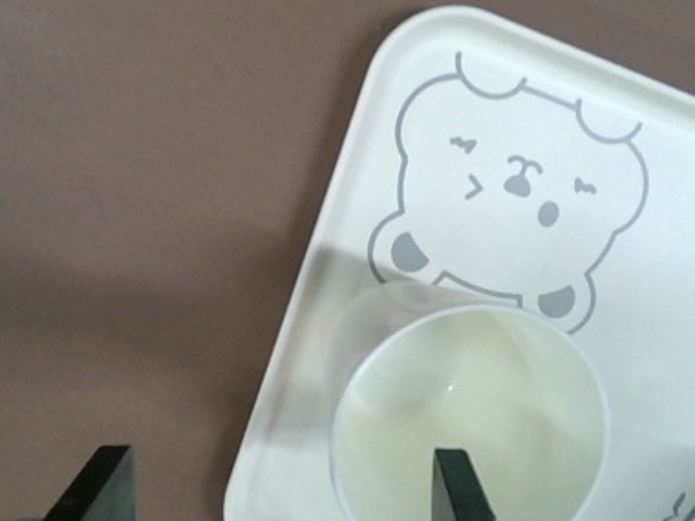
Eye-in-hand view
**Question:** Along the viewing direction, how far away is point x=681, y=340, in cm? Answer in JSON.
**Answer:** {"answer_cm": 28.8}

**Question:** What's the range from the camera to point x=357, y=167, in cm? Answer in JSON.
**Answer:** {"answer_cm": 25.3}

**Question:** How far away from the viewer does point x=258, y=53 sit, in cm? Answer in JSON.
**Answer:** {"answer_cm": 24.5}

